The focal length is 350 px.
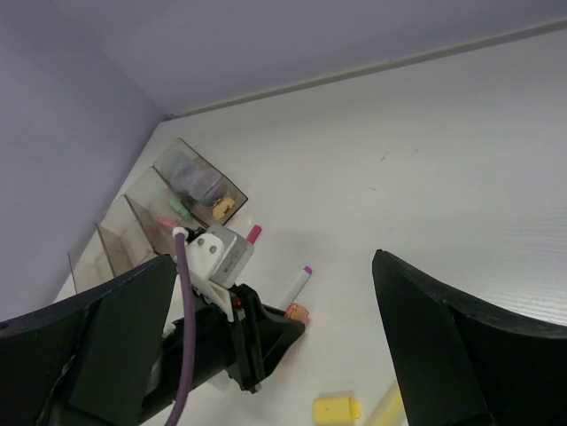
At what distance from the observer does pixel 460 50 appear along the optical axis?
534mm

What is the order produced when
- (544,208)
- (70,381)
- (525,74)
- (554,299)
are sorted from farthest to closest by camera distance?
(525,74)
(544,208)
(554,299)
(70,381)

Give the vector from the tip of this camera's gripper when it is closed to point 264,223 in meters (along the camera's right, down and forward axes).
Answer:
(-0.026, -0.007, 0.382)

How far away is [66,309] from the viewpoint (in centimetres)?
8.7

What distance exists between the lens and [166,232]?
0.599m

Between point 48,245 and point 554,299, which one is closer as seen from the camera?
point 554,299

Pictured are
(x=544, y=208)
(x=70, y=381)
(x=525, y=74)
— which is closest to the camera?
(x=70, y=381)

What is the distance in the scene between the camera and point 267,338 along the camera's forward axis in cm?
33.5

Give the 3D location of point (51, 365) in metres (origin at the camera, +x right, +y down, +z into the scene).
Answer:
(-0.048, 0.031, 0.071)

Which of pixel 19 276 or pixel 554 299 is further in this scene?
pixel 19 276

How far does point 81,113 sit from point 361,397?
0.800 metres

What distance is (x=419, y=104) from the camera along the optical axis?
502mm

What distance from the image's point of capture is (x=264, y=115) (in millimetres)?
693

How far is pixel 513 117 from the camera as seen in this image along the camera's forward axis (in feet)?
1.361

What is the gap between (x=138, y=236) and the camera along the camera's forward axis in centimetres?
68.5

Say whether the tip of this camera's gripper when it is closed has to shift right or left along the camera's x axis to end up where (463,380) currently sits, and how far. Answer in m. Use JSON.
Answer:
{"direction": "right", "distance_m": 0.043}

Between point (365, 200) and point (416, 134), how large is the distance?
0.385ft

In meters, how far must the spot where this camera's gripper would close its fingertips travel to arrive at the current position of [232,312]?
0.156

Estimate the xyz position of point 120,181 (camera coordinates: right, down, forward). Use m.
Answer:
(-0.402, -0.083, 0.853)

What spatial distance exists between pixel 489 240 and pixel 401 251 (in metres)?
0.088

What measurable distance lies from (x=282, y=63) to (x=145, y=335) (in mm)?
681

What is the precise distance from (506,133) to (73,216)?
2.675ft

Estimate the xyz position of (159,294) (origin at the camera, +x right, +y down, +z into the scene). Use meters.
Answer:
(-0.047, 0.029, 0.129)

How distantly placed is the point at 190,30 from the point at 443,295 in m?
0.760

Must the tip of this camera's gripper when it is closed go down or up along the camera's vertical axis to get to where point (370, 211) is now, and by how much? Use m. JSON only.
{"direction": "up", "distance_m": 0.024}

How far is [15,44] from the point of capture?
0.679 m

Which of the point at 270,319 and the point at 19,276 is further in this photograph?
the point at 19,276
